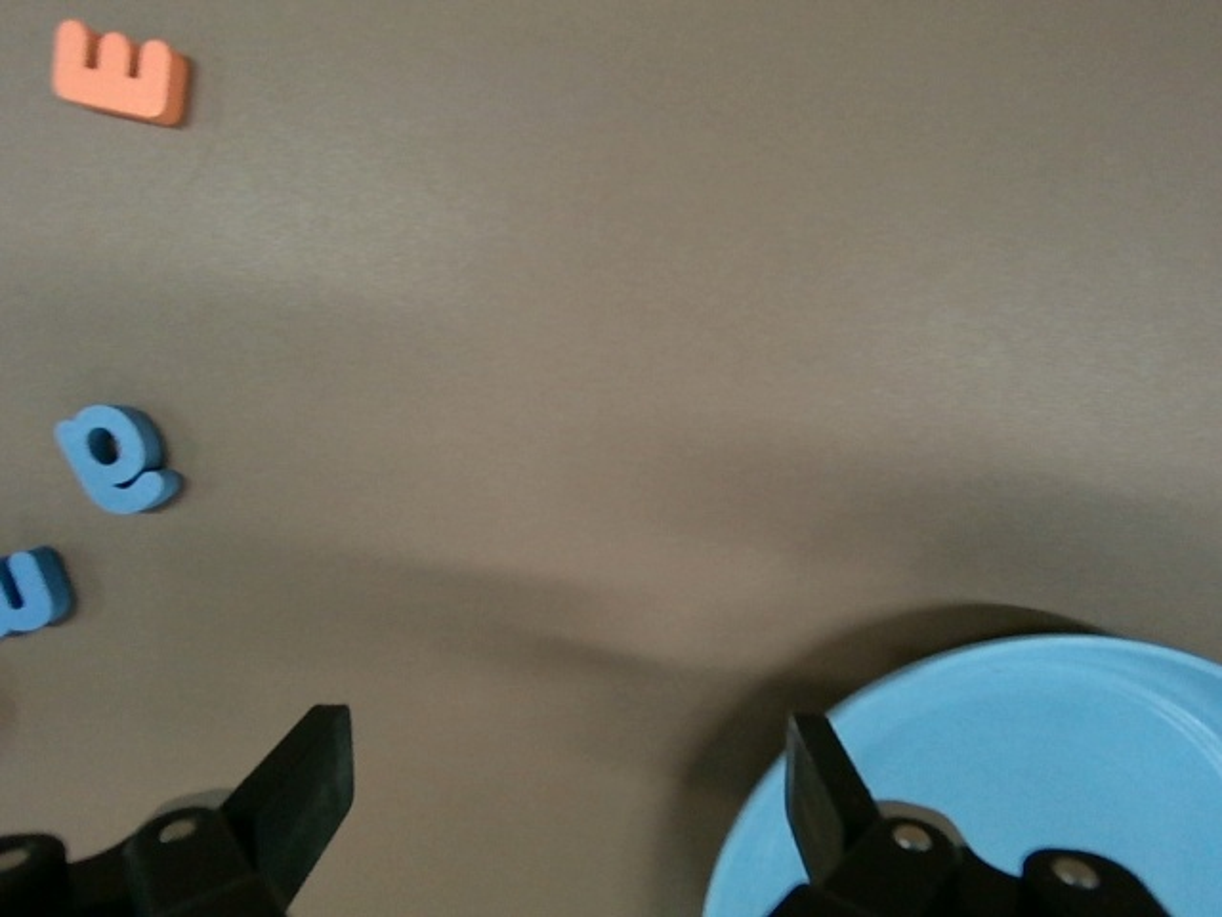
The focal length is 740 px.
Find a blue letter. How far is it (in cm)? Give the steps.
Location: (113, 459)
Edge pixels: (93, 405), (146, 511)
Apparent span = √((146 − 93)² + (511 − 405)²) = 119 px
Actual span ≈ 3.4 cm
Depth = focal length × actual span ÷ apparent span = 740 × 3.4 ÷ 119 = 21.1 cm
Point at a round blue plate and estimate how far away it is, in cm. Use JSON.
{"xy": [1011, 763], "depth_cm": 22.7}
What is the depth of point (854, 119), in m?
0.204
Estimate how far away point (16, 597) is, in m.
0.227
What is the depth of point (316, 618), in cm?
23.0
